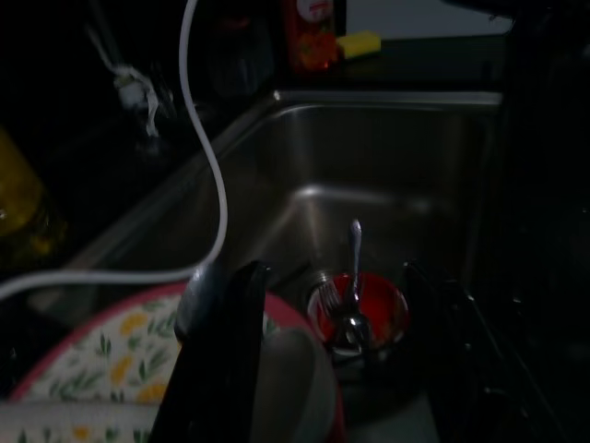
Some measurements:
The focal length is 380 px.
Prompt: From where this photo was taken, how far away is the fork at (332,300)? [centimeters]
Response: It's 51 cm away.

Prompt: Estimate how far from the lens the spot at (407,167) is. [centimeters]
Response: That's 66 cm.

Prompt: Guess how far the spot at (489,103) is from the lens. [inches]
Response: That's 22 in.

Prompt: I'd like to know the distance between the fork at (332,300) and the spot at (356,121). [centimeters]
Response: Best guess: 32 cm.

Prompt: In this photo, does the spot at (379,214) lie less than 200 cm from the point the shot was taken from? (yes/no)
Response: yes

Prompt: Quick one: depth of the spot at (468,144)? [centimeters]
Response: That's 57 cm.

